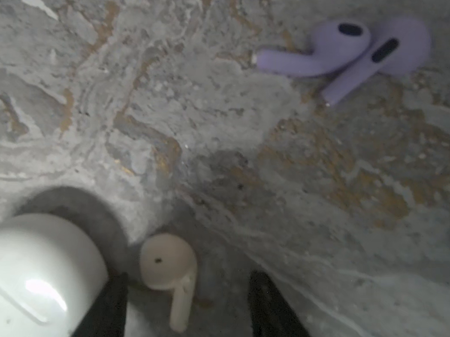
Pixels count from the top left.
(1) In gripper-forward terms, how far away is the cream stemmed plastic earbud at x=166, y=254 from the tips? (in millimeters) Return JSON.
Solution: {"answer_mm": 5}
